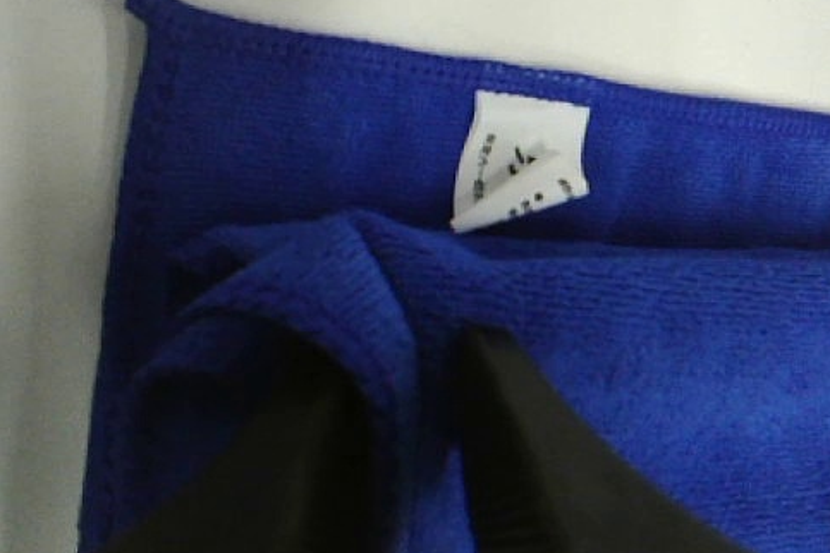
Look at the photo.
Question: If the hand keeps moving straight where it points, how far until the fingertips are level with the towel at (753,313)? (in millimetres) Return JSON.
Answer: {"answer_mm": 25}

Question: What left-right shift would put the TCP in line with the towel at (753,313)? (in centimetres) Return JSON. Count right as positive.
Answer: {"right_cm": 6.0}

